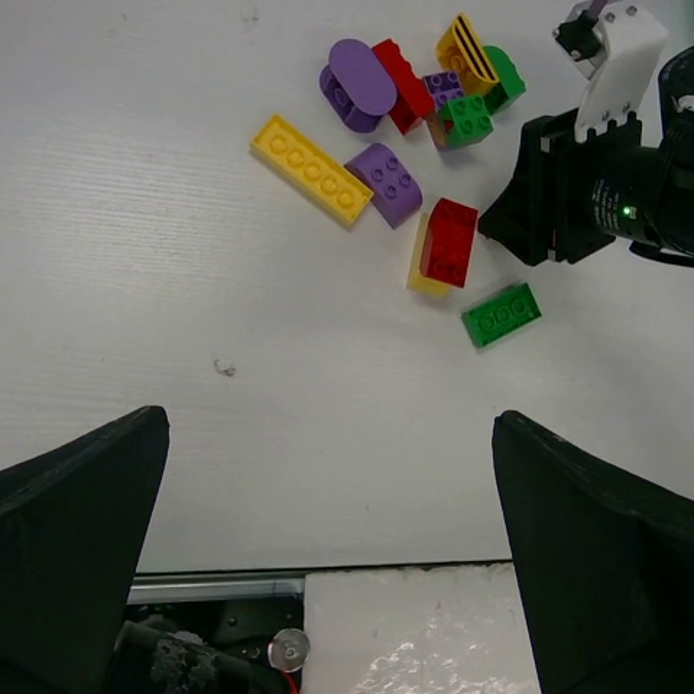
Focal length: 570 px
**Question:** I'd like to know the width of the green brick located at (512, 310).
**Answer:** About 3.0 cm

